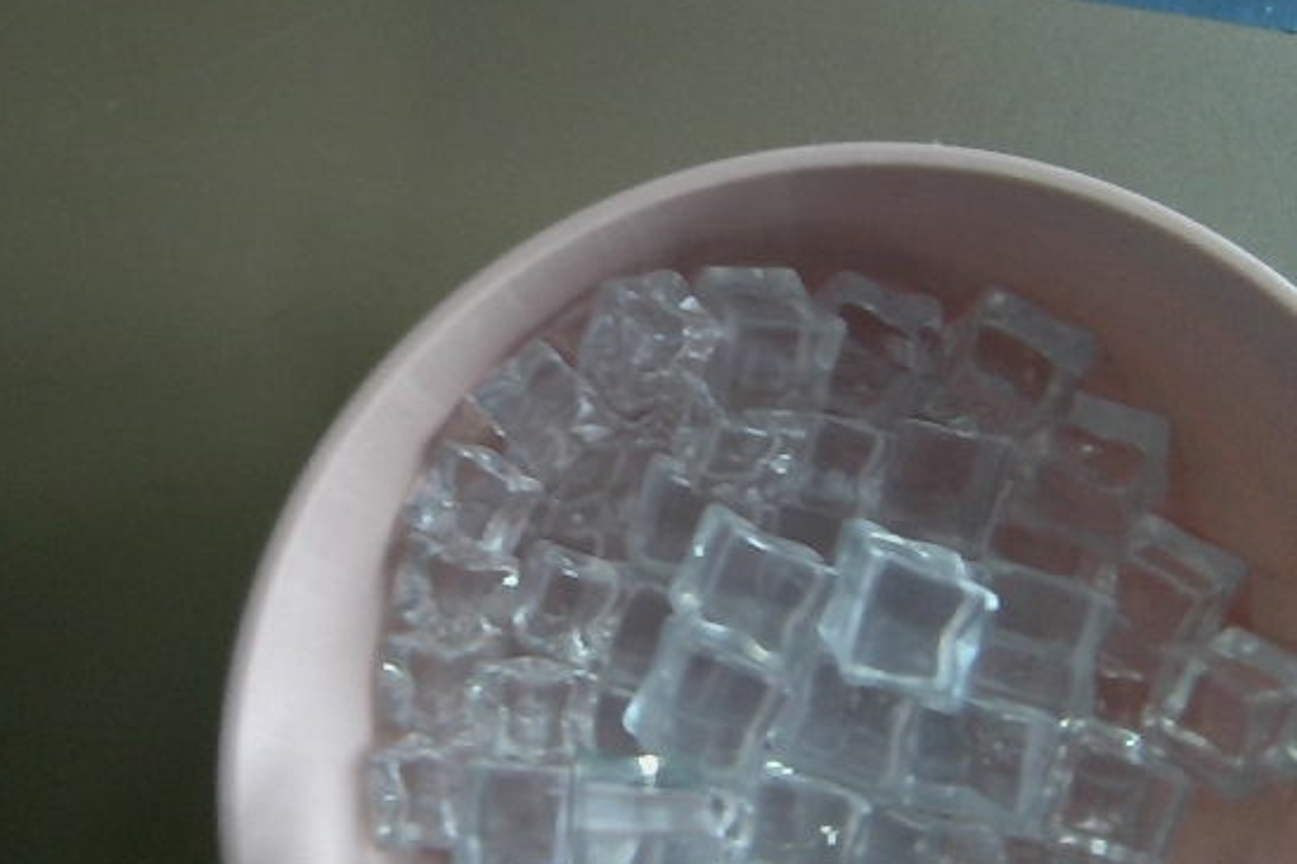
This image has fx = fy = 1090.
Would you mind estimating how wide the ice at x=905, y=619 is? 2.8 centimeters or so.
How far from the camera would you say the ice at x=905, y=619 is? Looks like 20.3 centimeters.
